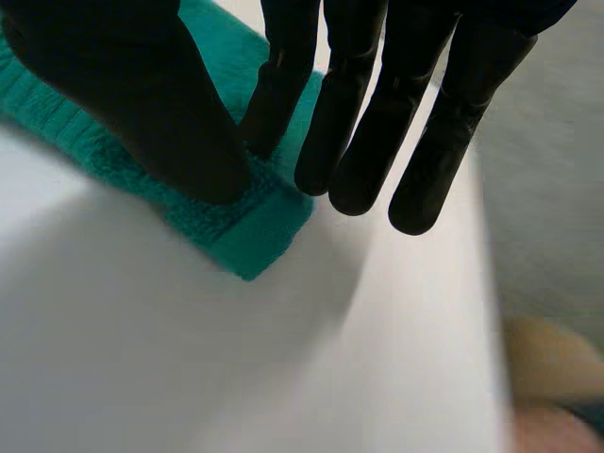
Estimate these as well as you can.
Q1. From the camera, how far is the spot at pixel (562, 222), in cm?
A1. Roughly 62.6 centimeters.

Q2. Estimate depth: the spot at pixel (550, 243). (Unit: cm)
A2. It's about 65.0 centimeters away.

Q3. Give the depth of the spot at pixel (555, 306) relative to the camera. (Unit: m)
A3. Around 0.708 meters.

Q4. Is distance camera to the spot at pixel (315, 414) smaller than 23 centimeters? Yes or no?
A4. Yes

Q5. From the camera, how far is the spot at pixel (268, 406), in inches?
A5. That's 4.4 inches.

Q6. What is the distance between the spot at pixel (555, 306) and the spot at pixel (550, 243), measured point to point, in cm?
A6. 14.6 centimeters

